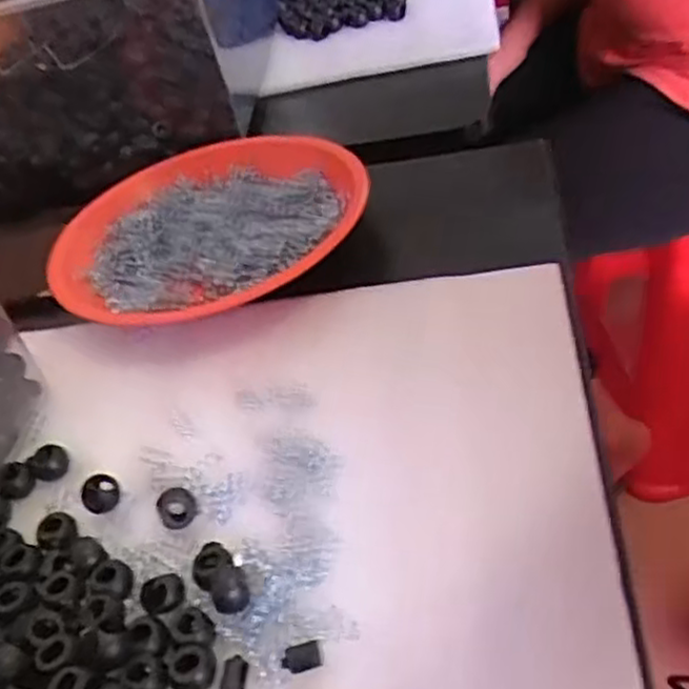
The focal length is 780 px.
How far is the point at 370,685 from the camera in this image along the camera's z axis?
0.271 meters

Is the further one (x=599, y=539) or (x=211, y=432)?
(x=211, y=432)

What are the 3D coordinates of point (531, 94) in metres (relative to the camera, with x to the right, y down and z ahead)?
(0.248, -0.332, 1.024)

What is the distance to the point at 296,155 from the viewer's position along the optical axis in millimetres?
518

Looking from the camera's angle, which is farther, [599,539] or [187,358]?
[187,358]

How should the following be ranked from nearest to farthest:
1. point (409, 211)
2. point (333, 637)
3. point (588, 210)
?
point (333, 637), point (409, 211), point (588, 210)

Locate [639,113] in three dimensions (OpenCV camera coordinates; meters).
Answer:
(0.274, -0.215, 0.716)

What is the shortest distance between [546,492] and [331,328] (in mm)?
148

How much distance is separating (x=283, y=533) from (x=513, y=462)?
0.099m

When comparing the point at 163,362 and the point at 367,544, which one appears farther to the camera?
the point at 163,362

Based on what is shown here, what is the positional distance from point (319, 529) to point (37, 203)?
0.415 m

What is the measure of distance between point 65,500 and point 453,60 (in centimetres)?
44.8

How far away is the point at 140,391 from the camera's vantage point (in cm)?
40.1

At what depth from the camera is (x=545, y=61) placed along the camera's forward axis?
3.284 feet

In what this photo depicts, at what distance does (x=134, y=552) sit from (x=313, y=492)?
0.262 feet

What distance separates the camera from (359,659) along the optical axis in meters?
0.278

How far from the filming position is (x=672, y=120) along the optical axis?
0.710m

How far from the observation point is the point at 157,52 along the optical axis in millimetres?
637

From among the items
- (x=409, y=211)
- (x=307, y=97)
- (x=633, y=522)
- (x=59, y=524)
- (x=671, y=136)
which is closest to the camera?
(x=59, y=524)

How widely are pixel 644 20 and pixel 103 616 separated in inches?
27.75

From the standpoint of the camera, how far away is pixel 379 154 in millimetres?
541

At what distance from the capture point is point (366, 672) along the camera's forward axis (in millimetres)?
274

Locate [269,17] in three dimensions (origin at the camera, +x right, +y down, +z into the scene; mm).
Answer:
(-70, -306, 729)
